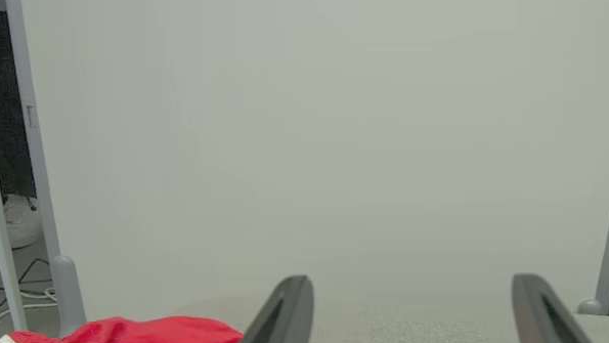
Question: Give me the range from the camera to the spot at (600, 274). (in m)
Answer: about 0.752 meters

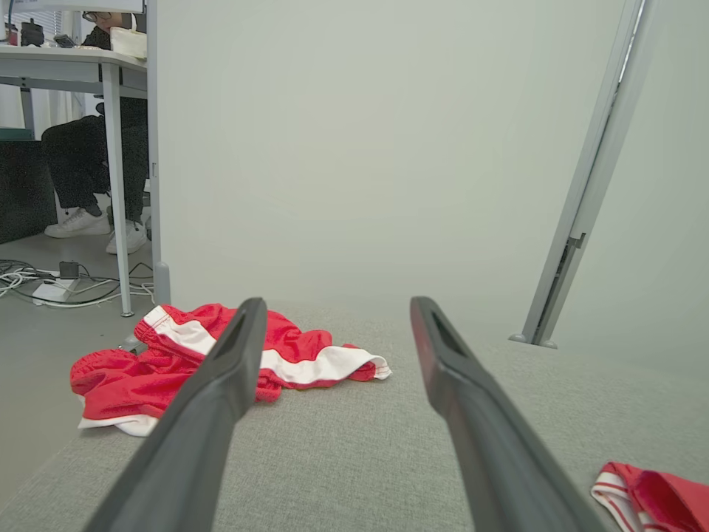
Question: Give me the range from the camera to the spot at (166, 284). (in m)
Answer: about 1.016 meters

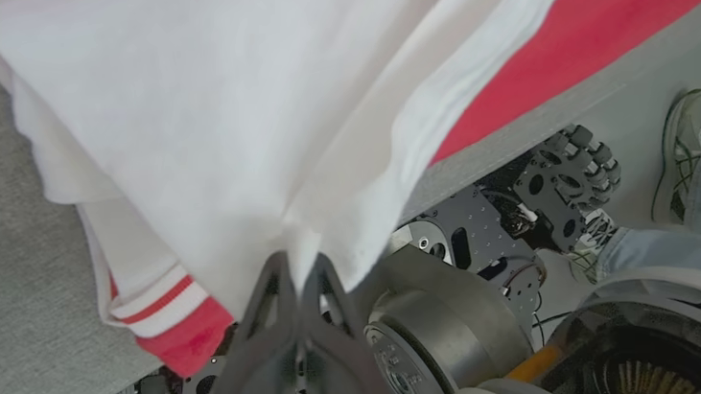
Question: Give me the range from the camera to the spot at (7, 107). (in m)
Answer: about 0.115 meters

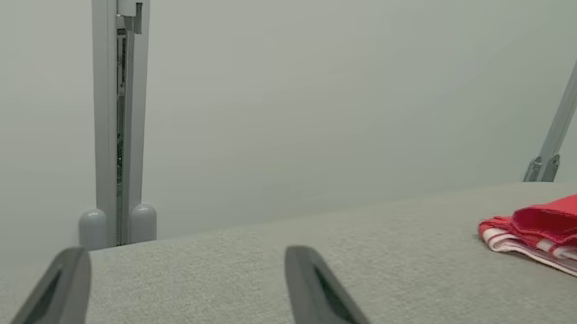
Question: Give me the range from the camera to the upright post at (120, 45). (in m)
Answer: about 0.594 meters

